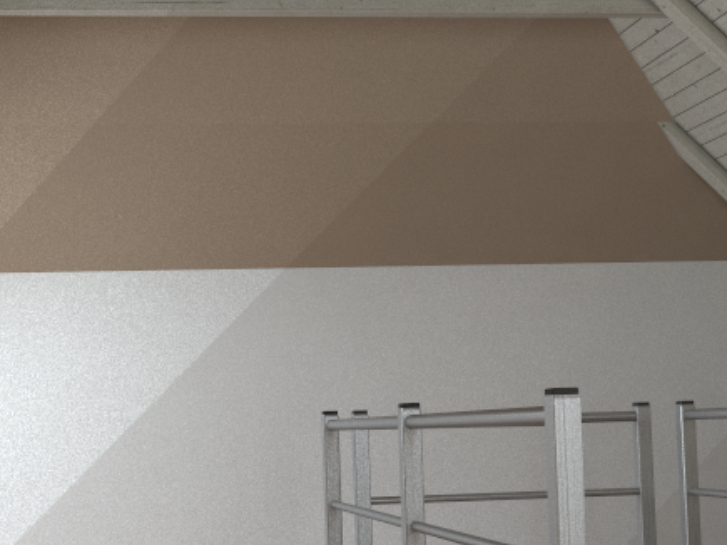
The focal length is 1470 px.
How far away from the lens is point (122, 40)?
416 centimetres

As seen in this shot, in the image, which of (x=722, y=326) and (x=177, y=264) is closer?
(x=177, y=264)

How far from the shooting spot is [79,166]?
14.2 ft

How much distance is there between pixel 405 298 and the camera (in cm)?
469

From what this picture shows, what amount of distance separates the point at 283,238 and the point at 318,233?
11 cm

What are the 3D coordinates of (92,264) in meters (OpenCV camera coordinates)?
(-0.84, -0.02, 4.50)

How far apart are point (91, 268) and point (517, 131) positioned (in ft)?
4.49

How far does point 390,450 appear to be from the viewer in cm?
463

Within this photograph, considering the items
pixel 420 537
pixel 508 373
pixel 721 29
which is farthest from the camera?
pixel 508 373

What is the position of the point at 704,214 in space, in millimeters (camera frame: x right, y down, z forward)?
(1083, -180, 4806)

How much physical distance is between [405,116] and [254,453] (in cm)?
113

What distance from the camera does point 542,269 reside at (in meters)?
4.79

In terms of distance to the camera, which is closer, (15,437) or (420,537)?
(420,537)

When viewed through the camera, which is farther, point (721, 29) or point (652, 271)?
point (652, 271)

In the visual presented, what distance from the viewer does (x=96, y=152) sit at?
4.31 m

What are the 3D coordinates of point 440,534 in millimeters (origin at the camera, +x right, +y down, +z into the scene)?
(114, 391, 2191)

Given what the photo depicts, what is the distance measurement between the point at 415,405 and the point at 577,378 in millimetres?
2441

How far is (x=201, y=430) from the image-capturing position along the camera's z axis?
4.52m

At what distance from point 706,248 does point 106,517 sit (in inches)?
83.2

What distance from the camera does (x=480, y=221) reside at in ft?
15.3

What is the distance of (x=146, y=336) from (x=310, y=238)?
595mm

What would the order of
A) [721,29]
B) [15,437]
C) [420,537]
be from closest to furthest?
[420,537] → [721,29] → [15,437]

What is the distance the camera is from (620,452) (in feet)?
15.7
